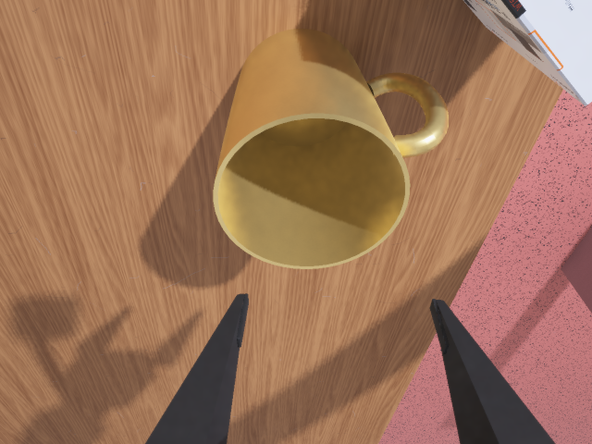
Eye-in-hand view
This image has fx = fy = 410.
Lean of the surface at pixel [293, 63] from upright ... 2°
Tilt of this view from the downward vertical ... 41°
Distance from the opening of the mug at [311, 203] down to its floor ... 105 millimetres
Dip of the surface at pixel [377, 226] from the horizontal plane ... 89°
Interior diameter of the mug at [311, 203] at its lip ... 78 millimetres
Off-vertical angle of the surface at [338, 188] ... 2°
